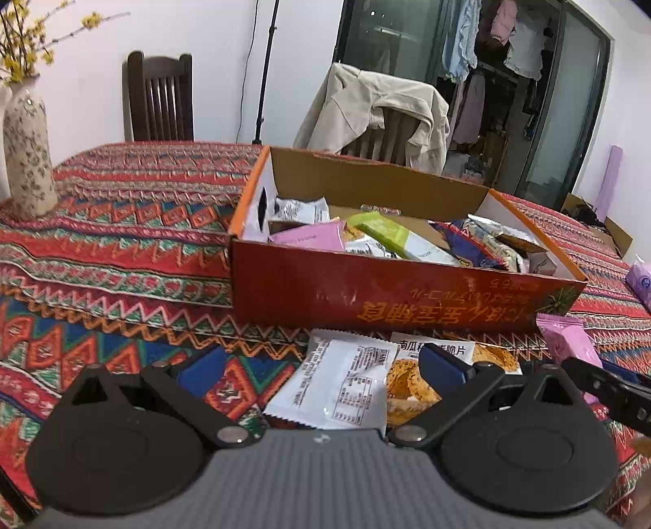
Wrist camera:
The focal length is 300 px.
Measured point to point, the white packet located at (341, 383) and the beige jacket located at (378, 109) are 1.119 m apart.
From where the picture was taken, the spot at (373, 364) is about 0.174 m away.
By my estimate, the white packet located at (341, 383) is 0.159 m from the camera.
The beige jacket located at (378, 109) lies at roughly 1.029 m from the camera.
The estimated depth of the orange-brown packet located at (409, 385) from the camera is 0.170 m.
In the depth comparison of the orange cardboard box located at (407, 293) and the spot at (265, 249), the closer one is the spot at (265, 249).
